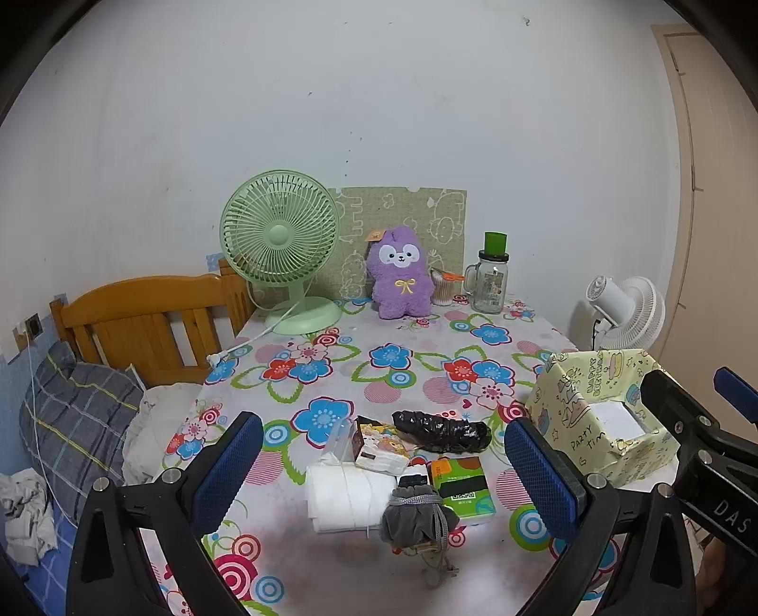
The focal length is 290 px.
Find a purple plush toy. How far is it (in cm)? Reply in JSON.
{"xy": [401, 272], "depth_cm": 61.6}
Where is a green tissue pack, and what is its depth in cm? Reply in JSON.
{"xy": [467, 488], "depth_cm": 23.9}
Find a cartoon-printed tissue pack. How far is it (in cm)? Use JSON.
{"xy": [382, 448], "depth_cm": 25.7}
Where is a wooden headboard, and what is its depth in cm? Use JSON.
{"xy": [142, 327], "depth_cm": 66.6}
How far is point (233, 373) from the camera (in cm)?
45.1
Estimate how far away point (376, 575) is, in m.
0.184
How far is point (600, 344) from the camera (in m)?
0.726
